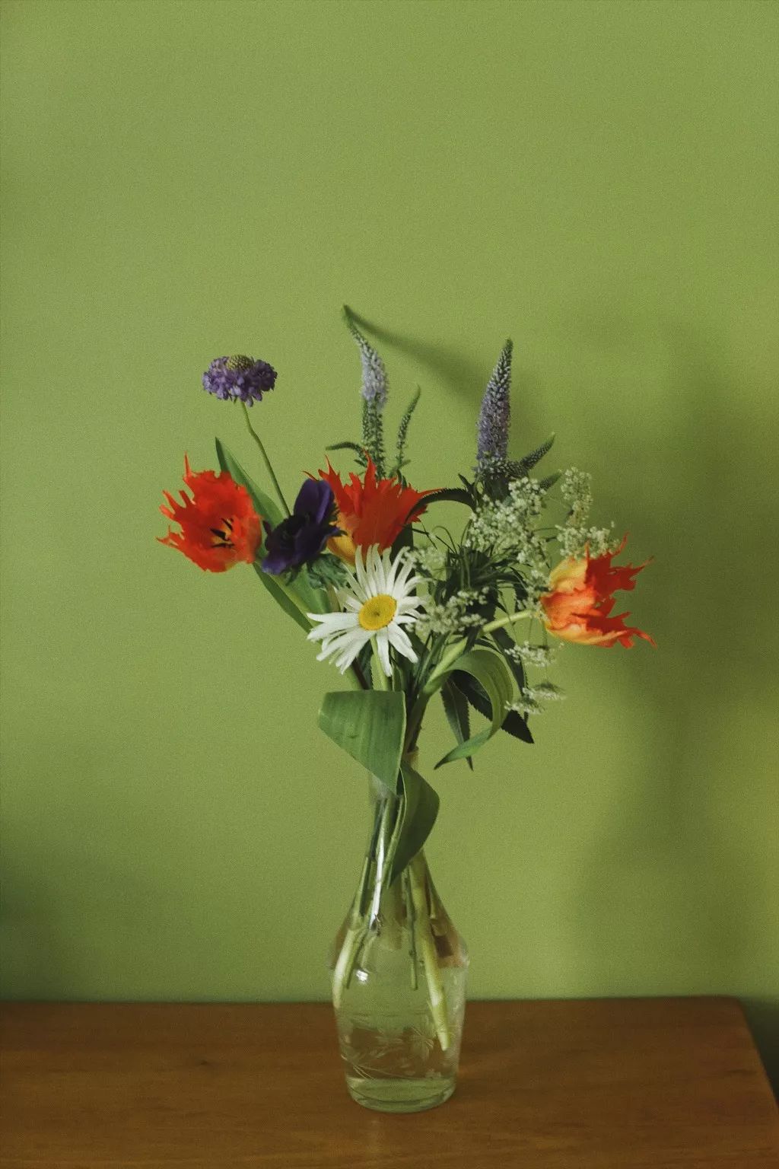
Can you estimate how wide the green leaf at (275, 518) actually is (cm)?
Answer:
3.4cm
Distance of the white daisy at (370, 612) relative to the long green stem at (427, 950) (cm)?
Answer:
22.4cm
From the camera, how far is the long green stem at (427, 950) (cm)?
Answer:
108.7cm
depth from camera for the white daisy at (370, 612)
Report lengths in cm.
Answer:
104.0cm
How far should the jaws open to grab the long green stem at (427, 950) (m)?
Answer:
0.010m
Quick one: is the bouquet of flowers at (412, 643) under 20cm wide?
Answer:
no
